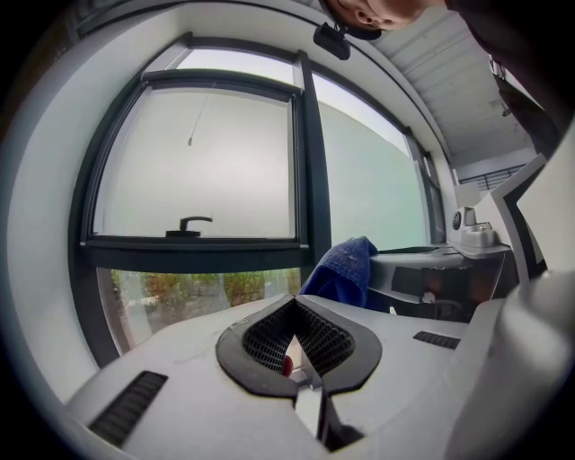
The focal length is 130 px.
Estimate the real-world distance between point (294,277) and point (321,243). (Unit: inches) Just the number.

8.7

Is point (321,243) nearer the camera than point (294,277) is? (yes/no)

Yes.

Of point (307,183) and point (342,312), which has the smaller depth?

point (342,312)

Measure how far point (241,114) and point (342,312) are from each other. (Unit: inches) Just the number.

32.4

Any idea how far point (263,176) is from point (307,183)? (Unit: inches) Just the number.

7.4

